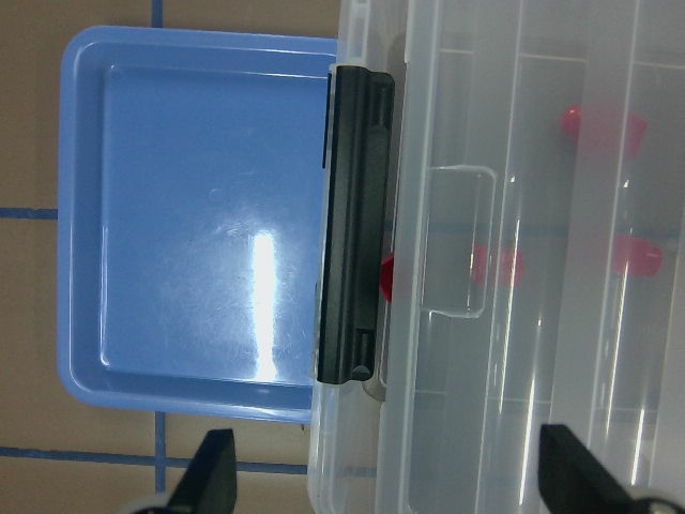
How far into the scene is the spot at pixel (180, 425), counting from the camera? 475 mm
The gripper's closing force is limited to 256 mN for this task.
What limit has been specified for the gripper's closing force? 256 mN
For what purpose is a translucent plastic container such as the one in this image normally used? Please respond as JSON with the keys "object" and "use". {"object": "translucent plastic container", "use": "storing and organising items"}
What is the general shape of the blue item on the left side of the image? The blue item is roughly rectangular with rounded corners.
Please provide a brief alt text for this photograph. A blue tray lies beside a translucent plastic container with a black latch and red objects visible through it.
